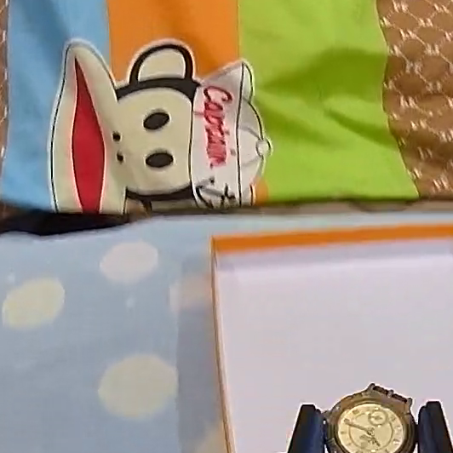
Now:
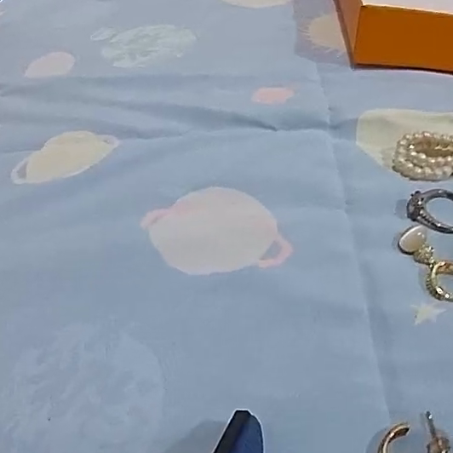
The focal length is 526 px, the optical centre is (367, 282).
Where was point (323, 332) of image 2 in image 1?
out of view
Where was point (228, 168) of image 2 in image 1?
out of view
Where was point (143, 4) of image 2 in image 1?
[26, 407]
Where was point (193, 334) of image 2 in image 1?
out of view
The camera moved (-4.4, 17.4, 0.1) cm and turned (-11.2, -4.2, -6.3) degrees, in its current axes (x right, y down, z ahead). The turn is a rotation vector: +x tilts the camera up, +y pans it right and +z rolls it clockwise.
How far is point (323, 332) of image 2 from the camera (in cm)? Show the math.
In image 1: out of view, so can't triangulate
Depth: about 14.8 cm
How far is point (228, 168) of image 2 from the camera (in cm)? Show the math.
In image 1: out of view, so can't triangulate
Depth: about 18.7 cm
